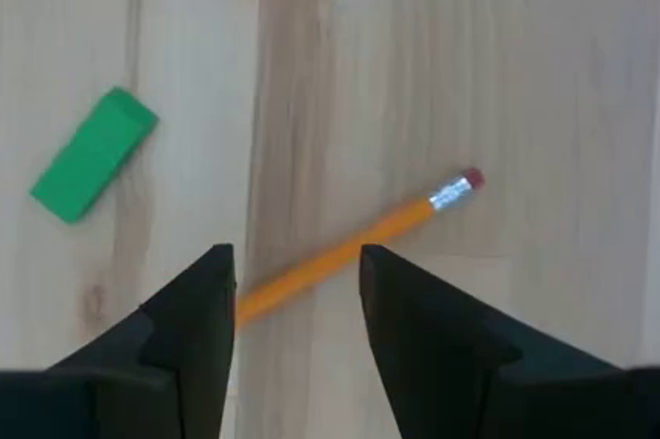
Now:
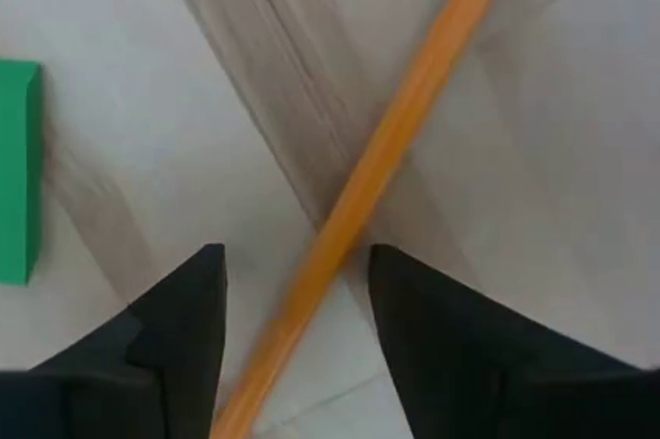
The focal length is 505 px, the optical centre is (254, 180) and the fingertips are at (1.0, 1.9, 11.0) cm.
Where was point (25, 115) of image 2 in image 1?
[133, 140]
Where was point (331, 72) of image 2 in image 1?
[301, 208]
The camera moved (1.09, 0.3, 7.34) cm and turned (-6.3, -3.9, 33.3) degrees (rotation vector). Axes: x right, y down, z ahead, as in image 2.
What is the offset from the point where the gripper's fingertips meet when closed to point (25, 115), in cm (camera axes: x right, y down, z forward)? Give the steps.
Same point in image 1: (133, 140)
Lens distortion: small
Without the rotation = (133, 140) rotated by (6.3, 3.9, -33.3) degrees = (149, 151)
Parallax in x = 149 - 25 = 124 px
Pixels from centre = 149 - 254 = -105 px
Depth = (focal length * move right - pixels from centre * move ahead) / parallax = (505 * 1.09 - (-105) * 7.34) / 124 = (550.45 - (-770.7)) / 124 = 1321.15 / 124 = 10.7 cm
Right of the camera = (x - centre x) * depth / focal length = (25 - 254) * 10.7 / 505 = -4.9 cm
Down from the camera = (y - centre y) * depth / focal length = (115 - 180) * 10.7 / 505 = -1.4 cm
From the fingertips = (right, down, depth) - fingertips = (-4.9, -1.4, 10.7) - (1.0, 1.9, 11.0) = (-5.9, -3.3, -0.3) cm
Between the fingers? no
